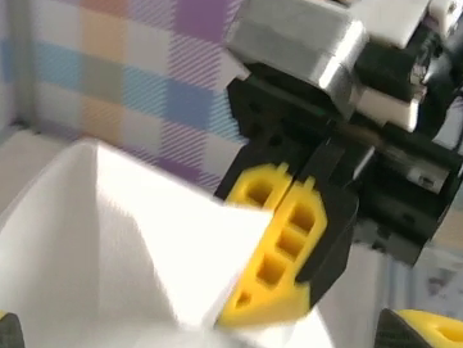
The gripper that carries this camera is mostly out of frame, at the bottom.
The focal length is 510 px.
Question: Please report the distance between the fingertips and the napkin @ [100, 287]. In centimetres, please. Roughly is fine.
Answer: I'd put it at 6 centimetres.

